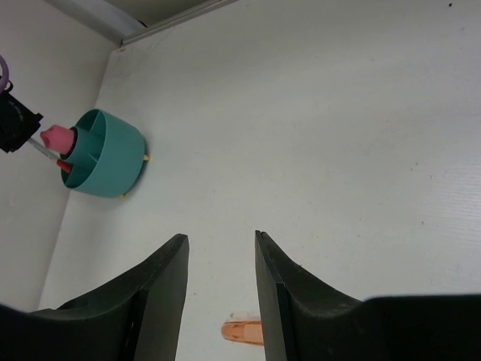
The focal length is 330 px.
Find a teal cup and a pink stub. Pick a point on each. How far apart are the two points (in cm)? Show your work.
Teal cup: at (114, 165), depth ≈ 54.1 cm
Pink stub: at (58, 138), depth ≈ 52.1 cm
Gap across the image ≈ 9.3 cm
Depth gap = 54.1 - 52.1 = 2.0 cm
Total distance = √(gap across the image² + depth gap²) = √(9.3² + 2.0²) = 9.5 cm
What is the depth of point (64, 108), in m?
0.772
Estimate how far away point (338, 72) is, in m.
0.402
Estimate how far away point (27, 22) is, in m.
0.709
